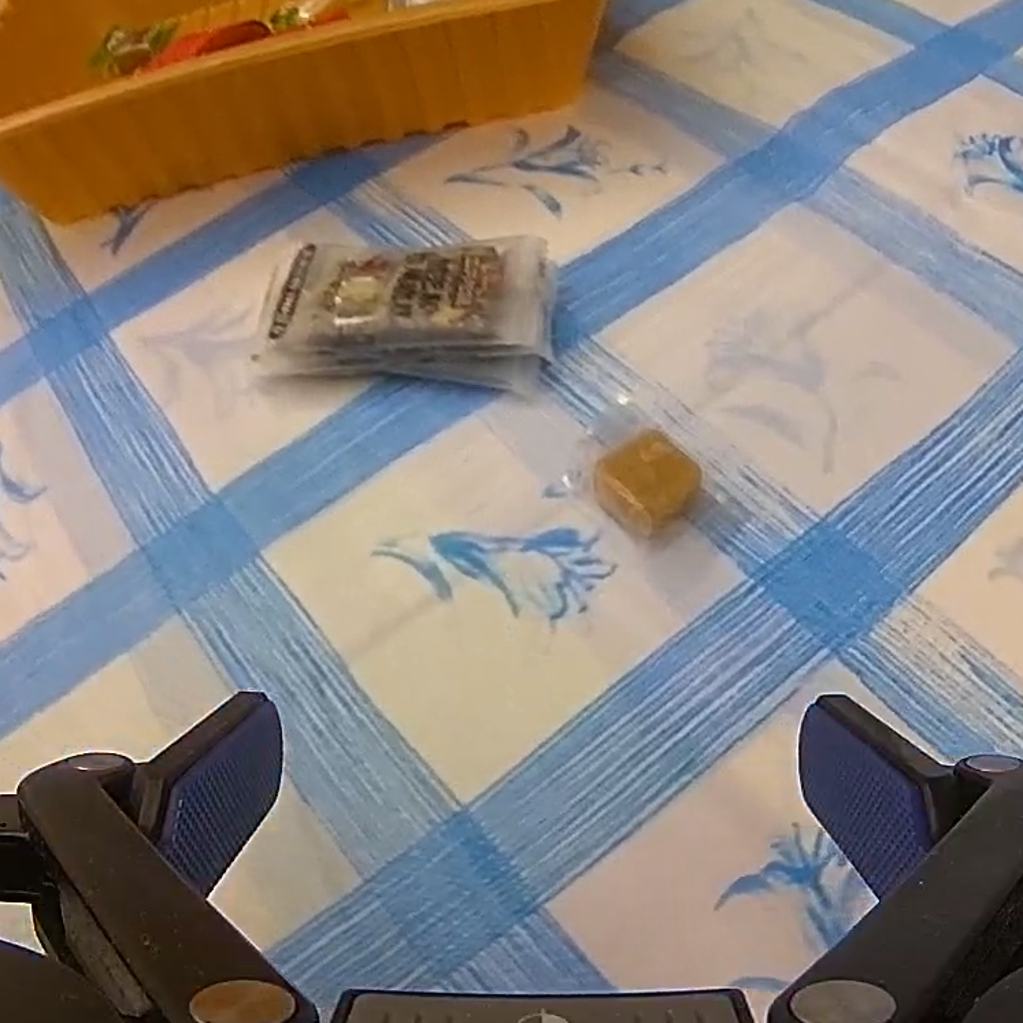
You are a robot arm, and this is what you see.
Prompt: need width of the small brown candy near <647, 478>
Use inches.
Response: 0.9

